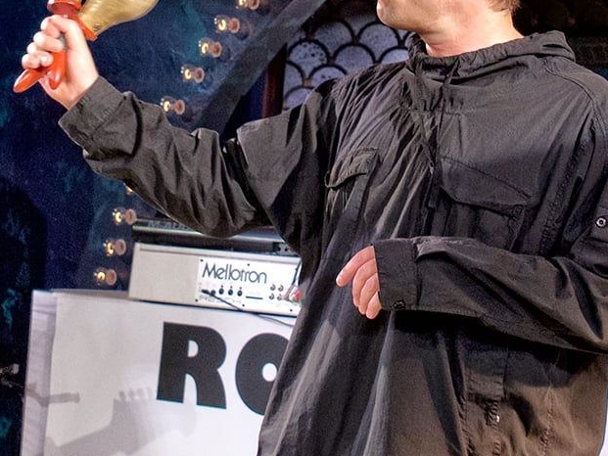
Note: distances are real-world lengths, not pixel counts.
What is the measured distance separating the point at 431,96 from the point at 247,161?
29 cm

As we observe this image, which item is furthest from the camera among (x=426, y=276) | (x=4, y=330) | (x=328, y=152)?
(x=4, y=330)

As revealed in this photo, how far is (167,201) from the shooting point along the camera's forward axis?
2160 mm

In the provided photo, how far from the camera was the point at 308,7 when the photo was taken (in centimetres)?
458

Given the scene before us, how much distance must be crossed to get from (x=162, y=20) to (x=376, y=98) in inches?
103

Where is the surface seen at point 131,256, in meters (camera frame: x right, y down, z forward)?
(-0.54, 0.09, 4.58)

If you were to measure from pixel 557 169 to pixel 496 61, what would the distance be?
191 mm

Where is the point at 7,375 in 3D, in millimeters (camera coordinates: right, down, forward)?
(-963, 482, 4728)

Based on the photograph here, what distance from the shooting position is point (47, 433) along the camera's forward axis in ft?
13.0

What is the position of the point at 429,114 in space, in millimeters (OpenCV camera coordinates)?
(177, -162, 2135)

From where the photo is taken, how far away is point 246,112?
672 cm

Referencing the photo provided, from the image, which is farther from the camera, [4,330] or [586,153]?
[4,330]

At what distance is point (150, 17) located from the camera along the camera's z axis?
479cm

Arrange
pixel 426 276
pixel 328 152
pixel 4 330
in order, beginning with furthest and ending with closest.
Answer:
pixel 4 330
pixel 328 152
pixel 426 276

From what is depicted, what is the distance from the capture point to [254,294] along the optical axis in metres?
3.76

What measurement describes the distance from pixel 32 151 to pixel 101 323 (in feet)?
3.90

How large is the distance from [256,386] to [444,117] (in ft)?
5.65

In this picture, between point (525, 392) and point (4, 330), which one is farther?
point (4, 330)

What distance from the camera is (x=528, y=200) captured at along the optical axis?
2066 millimetres

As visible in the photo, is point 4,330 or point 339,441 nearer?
point 339,441

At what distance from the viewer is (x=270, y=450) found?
6.88 ft

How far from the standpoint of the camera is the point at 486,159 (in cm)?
207

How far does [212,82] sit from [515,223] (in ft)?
8.84
